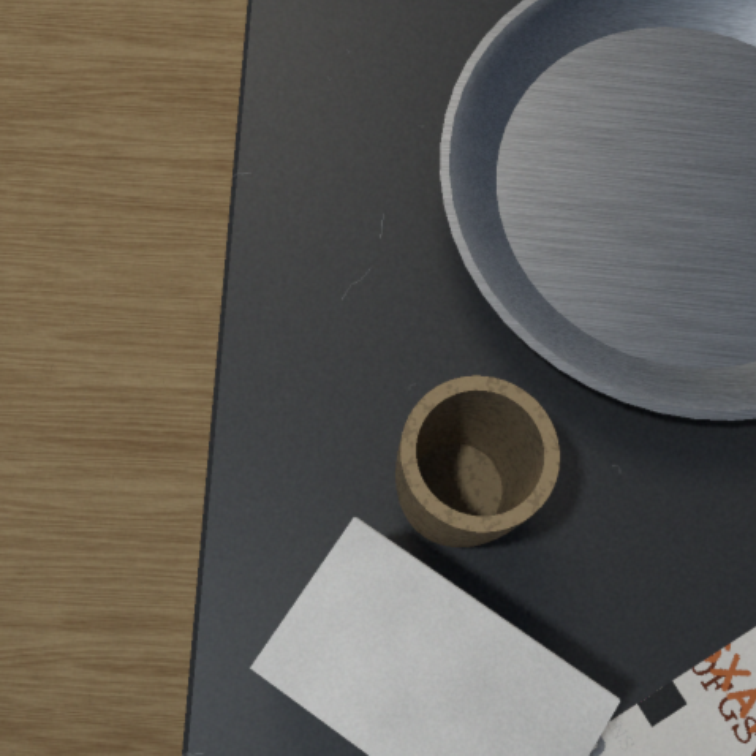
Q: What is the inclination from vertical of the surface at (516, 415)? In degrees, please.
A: Around 1 degree.
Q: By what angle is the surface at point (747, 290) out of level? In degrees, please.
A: Around 0 degrees.
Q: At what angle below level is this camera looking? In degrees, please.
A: Around 73 degrees.
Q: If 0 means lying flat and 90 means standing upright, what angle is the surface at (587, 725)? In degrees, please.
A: Around 0 degrees.
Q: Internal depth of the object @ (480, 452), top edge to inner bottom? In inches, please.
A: Around 2 inches.
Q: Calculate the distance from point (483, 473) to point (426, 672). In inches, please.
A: Around 3 inches.
